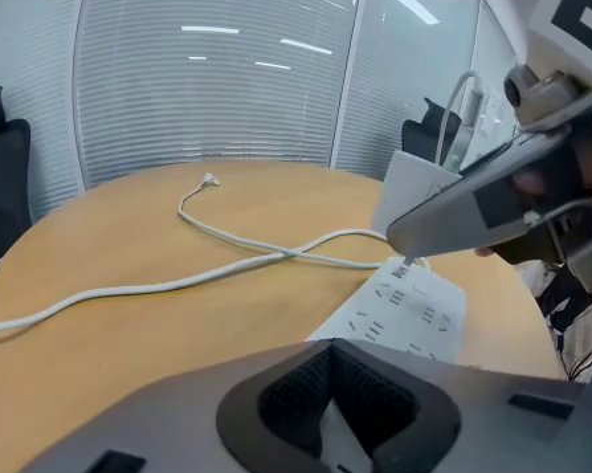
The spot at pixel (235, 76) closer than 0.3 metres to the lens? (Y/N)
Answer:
N
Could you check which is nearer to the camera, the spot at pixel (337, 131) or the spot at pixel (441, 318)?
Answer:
spot at pixel (441, 318)
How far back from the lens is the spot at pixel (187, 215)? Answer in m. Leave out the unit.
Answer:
0.311
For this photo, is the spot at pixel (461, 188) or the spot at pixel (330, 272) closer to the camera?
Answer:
spot at pixel (461, 188)
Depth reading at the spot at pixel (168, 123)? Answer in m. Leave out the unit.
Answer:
0.623
